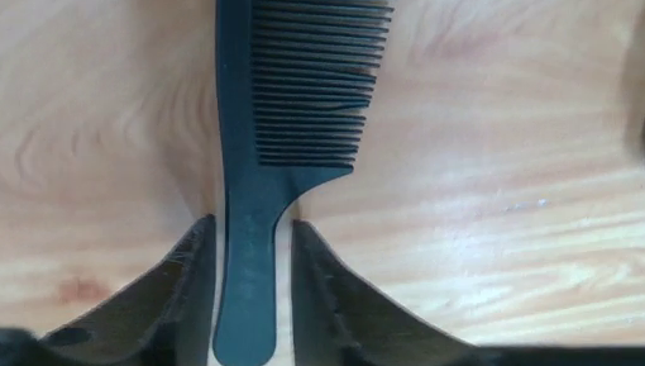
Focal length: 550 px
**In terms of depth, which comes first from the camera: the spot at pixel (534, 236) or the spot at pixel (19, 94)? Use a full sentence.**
When the spot at pixel (534, 236) and the spot at pixel (19, 94) are compared by distance to the camera, the closer is the spot at pixel (19, 94).

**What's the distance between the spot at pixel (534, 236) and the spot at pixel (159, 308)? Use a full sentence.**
distance from the spot at pixel (534, 236) to the spot at pixel (159, 308) is roughly 0.119 m

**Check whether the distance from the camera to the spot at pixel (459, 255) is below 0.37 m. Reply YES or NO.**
YES.

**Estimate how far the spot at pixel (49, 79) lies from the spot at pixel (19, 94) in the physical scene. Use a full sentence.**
From the spot at pixel (19, 94) to the spot at pixel (49, 79) it is 0.009 m.

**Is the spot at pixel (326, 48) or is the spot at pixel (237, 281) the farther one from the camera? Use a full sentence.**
In this photo, of the spot at pixel (326, 48) and the spot at pixel (237, 281), the more distant one is the spot at pixel (237, 281).

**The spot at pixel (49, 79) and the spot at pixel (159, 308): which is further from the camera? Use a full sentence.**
Comparing the spot at pixel (159, 308) and the spot at pixel (49, 79), the more distant object is the spot at pixel (49, 79).

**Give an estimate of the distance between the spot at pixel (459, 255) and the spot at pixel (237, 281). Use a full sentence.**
The estimated distance from the spot at pixel (237, 281) to the spot at pixel (459, 255) is 0.067 m.

